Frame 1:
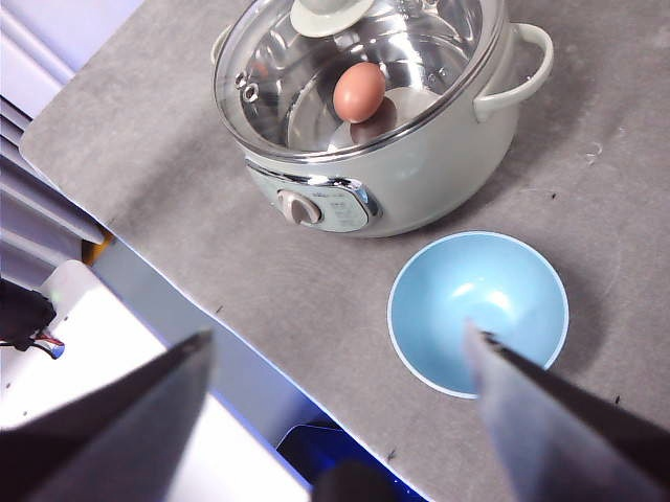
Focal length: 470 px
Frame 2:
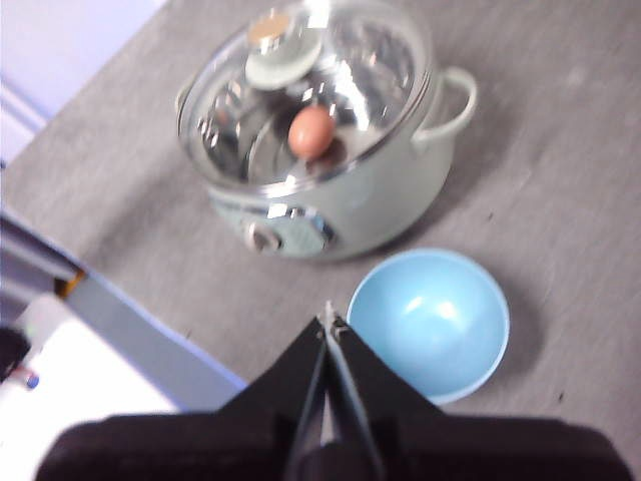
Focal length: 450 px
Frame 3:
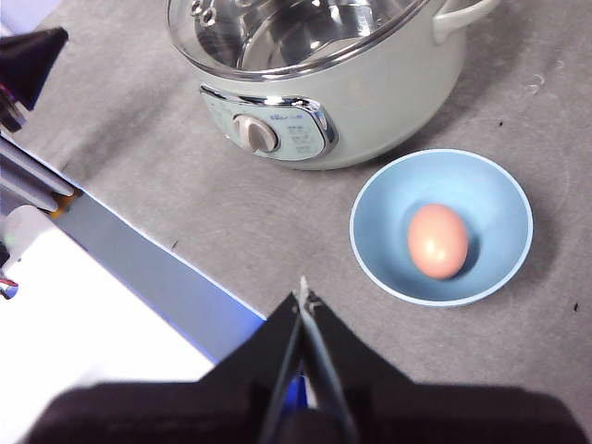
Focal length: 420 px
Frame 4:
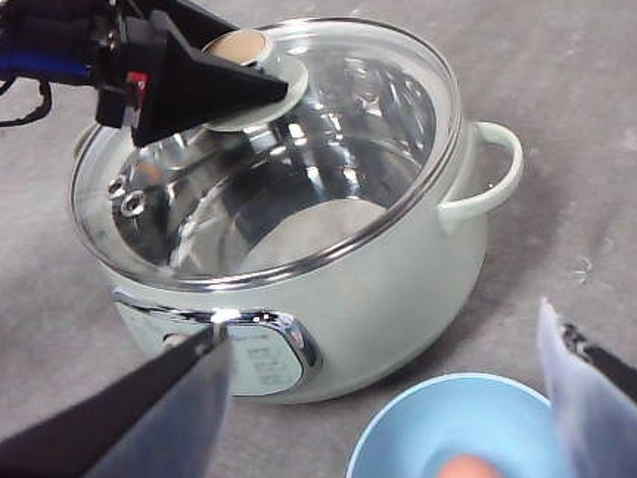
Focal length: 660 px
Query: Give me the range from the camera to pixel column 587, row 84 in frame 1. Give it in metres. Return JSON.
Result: {"value_m": 0.436}
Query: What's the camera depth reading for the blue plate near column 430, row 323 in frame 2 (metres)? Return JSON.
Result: {"value_m": 0.385}
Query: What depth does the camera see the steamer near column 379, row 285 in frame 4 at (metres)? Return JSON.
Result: {"value_m": 0.349}
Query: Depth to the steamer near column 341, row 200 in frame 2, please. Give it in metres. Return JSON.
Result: {"value_m": 0.356}
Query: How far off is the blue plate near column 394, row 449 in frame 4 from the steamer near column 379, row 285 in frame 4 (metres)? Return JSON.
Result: {"value_m": 0.087}
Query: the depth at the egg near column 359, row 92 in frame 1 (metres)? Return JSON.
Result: {"value_m": 0.414}
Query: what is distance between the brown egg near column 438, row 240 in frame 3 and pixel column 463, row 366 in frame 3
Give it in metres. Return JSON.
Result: {"value_m": 0.091}
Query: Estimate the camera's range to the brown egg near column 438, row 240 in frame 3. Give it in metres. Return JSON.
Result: {"value_m": 0.303}
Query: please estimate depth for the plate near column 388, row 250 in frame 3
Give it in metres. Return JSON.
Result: {"value_m": 0.334}
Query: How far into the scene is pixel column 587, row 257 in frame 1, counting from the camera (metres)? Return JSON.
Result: {"value_m": 0.369}
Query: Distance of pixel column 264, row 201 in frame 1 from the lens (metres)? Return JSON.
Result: {"value_m": 0.515}
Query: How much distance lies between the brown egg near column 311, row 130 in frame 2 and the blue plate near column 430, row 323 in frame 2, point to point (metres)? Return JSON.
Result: {"value_m": 0.211}
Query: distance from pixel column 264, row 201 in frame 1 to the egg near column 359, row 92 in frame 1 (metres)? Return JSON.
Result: {"value_m": 0.166}
